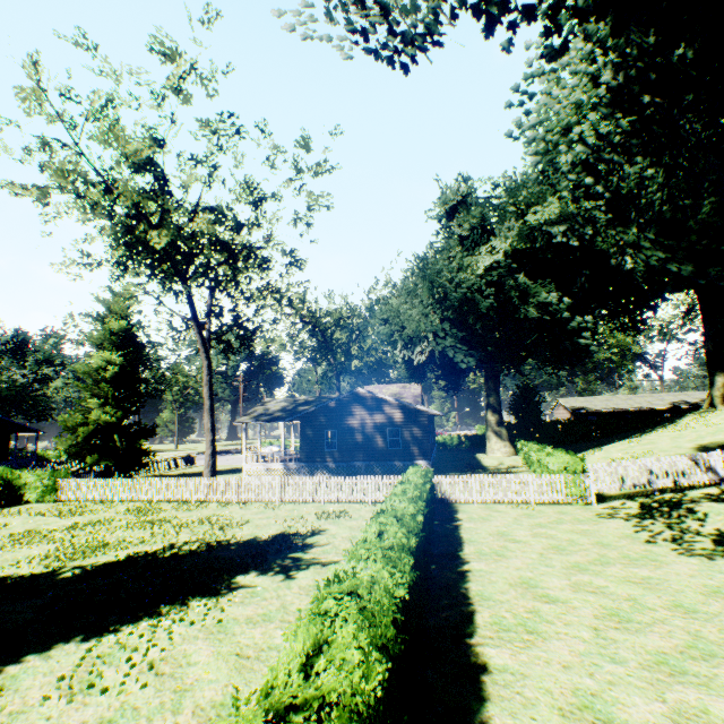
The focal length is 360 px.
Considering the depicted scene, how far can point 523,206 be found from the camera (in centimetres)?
2755

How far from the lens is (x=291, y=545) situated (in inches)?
480

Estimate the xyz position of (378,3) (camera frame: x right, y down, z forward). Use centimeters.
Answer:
(38, -821, 830)

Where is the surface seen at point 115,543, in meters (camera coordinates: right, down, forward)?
(-9.11, 6.72, 13.40)

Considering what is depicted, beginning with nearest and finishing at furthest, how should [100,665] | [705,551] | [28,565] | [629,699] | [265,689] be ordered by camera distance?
1. [265,689]
2. [629,699]
3. [100,665]
4. [705,551]
5. [28,565]

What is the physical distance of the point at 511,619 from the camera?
24.0 ft

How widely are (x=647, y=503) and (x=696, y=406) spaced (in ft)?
172

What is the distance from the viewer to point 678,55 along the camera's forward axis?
10016 mm

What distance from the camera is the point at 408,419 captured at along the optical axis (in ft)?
90.1

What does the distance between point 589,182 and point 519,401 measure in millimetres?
41582

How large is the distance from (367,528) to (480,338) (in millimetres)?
26084

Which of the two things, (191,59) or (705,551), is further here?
(191,59)

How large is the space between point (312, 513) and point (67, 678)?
1114 centimetres

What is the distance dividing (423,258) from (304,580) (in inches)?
856

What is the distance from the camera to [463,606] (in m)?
7.87

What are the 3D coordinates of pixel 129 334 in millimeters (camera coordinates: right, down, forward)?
(-19356, -2308, 30141)

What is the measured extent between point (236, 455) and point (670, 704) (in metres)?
53.2

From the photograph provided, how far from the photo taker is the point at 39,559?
1202cm

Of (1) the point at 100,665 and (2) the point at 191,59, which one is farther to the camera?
(2) the point at 191,59

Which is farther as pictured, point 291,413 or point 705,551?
point 291,413

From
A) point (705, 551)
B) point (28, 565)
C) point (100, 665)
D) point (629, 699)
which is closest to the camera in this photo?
point (629, 699)

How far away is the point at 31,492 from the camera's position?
22.0m

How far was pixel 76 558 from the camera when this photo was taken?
11891 millimetres
